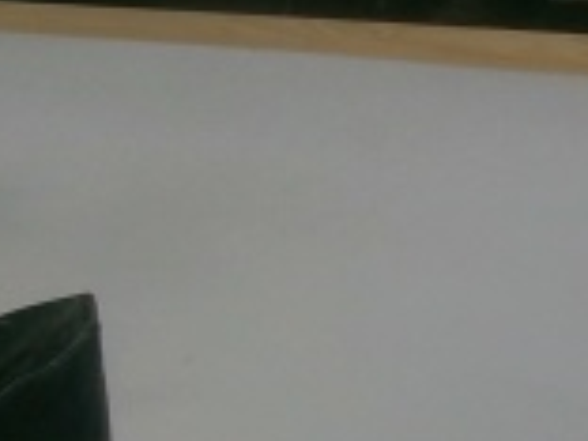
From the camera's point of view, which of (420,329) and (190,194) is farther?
(190,194)

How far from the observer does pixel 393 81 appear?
394 millimetres

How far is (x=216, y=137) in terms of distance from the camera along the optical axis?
0.374 metres

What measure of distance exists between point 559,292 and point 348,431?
82 millimetres

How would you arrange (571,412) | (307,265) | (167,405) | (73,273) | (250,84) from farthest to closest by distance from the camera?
(250,84) → (73,273) → (307,265) → (167,405) → (571,412)

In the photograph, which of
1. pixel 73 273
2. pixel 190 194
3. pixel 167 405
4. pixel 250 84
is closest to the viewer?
pixel 167 405

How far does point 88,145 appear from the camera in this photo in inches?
15.25

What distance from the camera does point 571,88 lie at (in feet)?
1.181

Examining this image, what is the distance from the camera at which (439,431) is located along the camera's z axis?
208 millimetres

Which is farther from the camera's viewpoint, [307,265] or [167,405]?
[307,265]

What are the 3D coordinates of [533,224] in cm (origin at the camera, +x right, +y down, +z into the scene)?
(8.3, 0.1, 27.7)

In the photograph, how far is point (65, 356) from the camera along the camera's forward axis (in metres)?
0.083

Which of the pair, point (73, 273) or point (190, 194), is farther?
point (190, 194)

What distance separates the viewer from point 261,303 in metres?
0.268

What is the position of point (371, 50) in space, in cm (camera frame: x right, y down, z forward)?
(4.6, -9.8, 48.2)

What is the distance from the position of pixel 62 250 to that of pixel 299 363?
0.385 ft

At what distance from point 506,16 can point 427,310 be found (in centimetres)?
175.3

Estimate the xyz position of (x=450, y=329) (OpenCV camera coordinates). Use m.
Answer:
(0.047, 0.033, 0.241)

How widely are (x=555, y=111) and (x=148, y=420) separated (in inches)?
8.48

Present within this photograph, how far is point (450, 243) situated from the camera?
0.278 meters

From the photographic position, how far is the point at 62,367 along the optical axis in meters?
0.082

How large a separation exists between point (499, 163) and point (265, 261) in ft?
0.330

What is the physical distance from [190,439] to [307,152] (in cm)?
15.5
